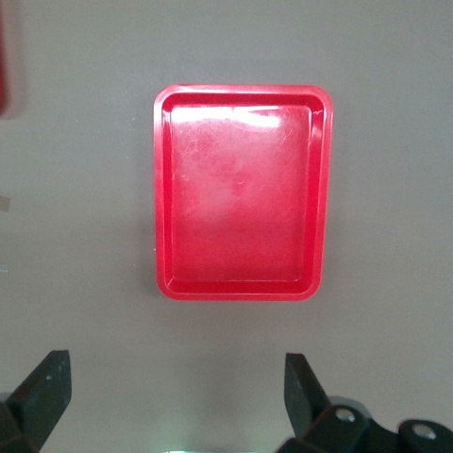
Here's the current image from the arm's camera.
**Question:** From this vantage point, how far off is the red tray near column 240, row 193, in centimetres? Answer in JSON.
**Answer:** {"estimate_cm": 58.5}

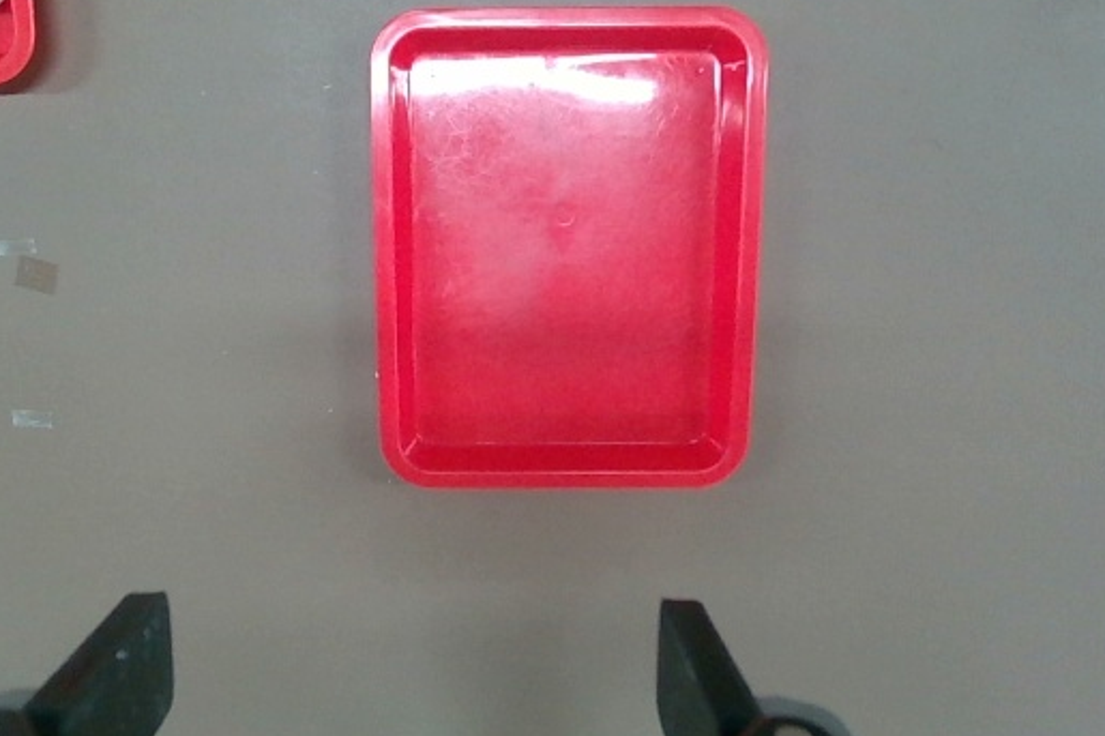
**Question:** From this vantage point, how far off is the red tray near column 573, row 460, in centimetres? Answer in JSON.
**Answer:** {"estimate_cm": 60.9}

